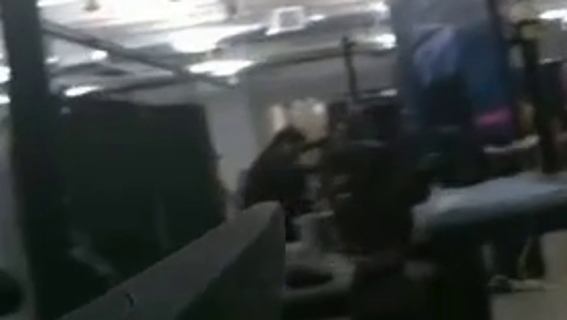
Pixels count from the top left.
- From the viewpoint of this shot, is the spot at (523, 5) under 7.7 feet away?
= nope
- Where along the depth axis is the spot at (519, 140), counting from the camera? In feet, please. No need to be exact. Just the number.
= 3
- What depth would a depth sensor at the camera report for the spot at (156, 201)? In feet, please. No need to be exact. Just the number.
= 15
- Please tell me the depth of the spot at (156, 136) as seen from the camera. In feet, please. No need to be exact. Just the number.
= 16
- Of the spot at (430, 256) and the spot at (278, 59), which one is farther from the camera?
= spot at (278, 59)
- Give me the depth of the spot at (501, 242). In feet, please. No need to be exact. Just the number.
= 4
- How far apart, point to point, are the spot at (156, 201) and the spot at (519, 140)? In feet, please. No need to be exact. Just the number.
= 13
